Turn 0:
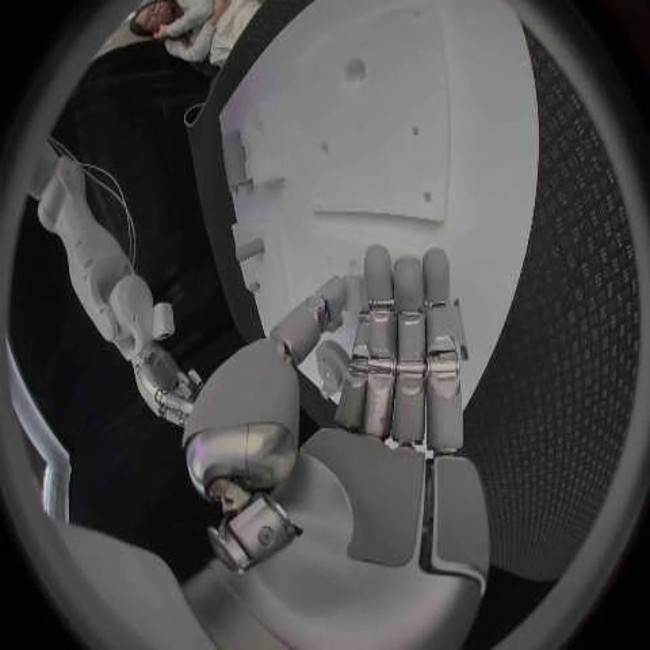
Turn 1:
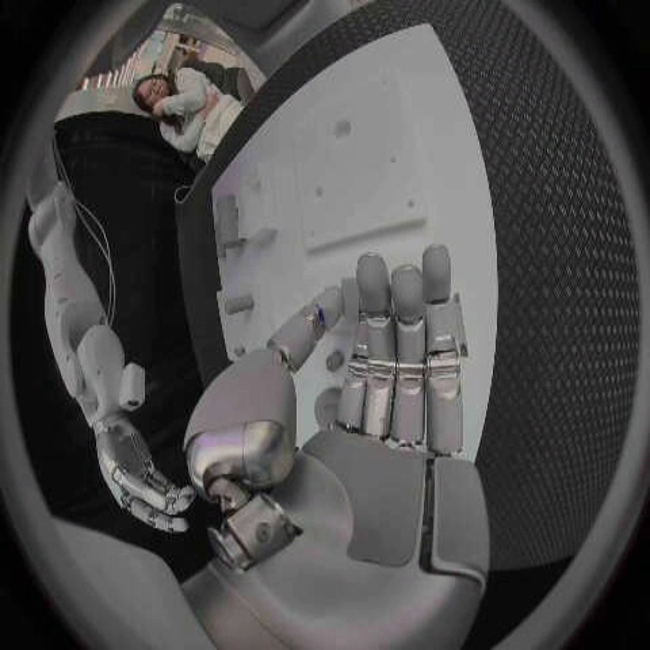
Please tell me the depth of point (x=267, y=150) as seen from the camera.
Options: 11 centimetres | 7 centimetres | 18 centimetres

18 centimetres

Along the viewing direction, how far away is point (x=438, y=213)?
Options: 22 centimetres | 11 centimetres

11 centimetres

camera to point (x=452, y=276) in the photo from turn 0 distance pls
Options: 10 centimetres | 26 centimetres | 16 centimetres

10 centimetres

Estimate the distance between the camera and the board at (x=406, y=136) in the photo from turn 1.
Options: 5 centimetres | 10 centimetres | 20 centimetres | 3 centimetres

10 centimetres

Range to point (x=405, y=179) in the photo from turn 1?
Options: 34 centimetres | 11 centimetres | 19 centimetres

11 centimetres

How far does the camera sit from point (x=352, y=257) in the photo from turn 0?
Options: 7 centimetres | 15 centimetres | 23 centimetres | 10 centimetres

15 centimetres

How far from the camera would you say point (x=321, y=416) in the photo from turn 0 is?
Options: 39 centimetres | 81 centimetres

39 centimetres

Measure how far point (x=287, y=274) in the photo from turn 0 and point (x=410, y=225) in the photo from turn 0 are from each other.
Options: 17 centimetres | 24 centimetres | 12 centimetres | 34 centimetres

17 centimetres

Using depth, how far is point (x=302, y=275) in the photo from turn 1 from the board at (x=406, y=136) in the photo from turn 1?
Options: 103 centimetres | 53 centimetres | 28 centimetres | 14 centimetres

14 centimetres

